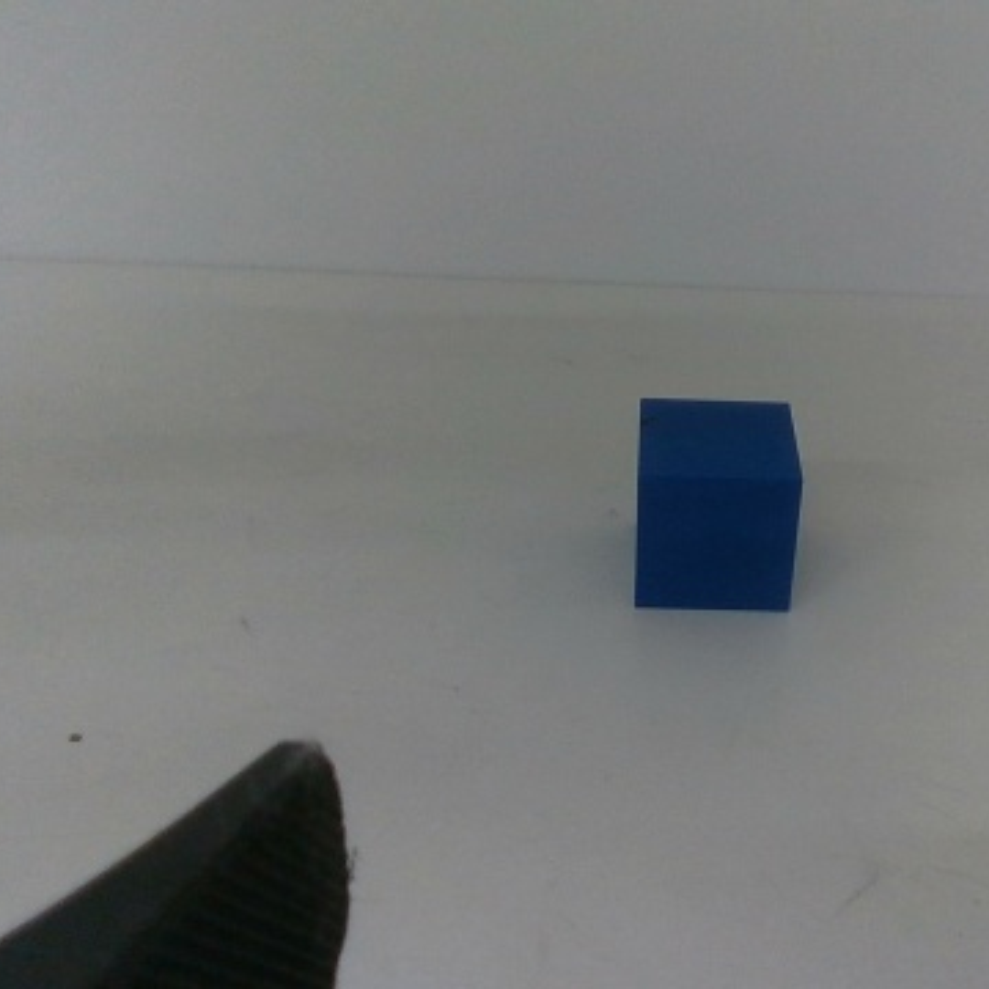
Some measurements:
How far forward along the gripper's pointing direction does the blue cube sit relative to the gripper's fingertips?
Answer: ~25.6 cm
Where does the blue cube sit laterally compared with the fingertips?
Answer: right by 1.2 cm
